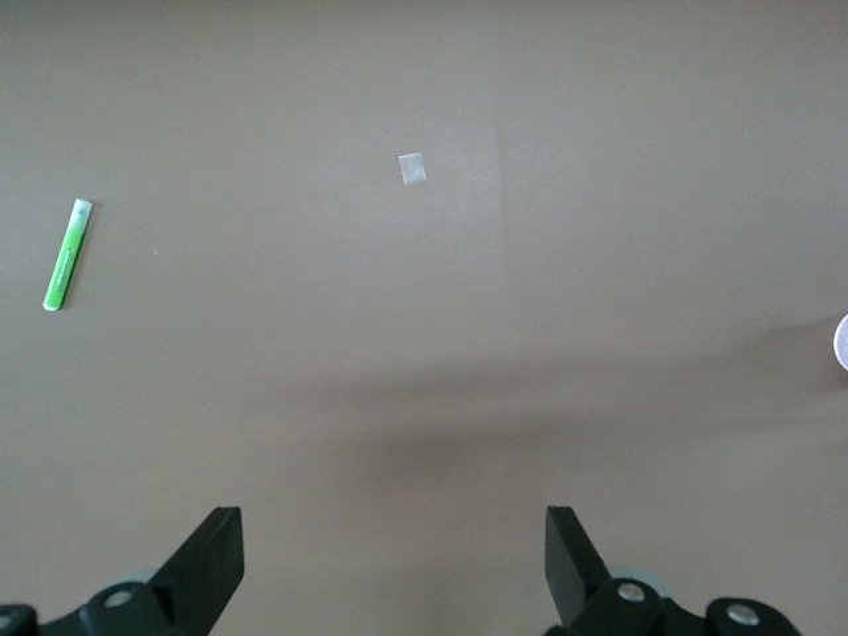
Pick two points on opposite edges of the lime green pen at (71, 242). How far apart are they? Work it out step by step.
True size ~ 13.0 cm
Edge pixels: (50, 311), (84, 201)
Size in pixels = sqrt((84 - 50)**2 + (311 - 201)**2) = 115 px
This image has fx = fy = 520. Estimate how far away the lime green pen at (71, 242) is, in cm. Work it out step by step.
Depth = focal length * true size / size in pixels = 520 * 13.0 / 115 = 58.8 cm
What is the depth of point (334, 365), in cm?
56.6
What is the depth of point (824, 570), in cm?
56.9
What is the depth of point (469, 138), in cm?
52.4
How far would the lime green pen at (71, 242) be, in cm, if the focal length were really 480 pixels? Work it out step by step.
Depth = focal length * true size / size in pixels = 480 * 13.0 / 115 = 54.3 cm
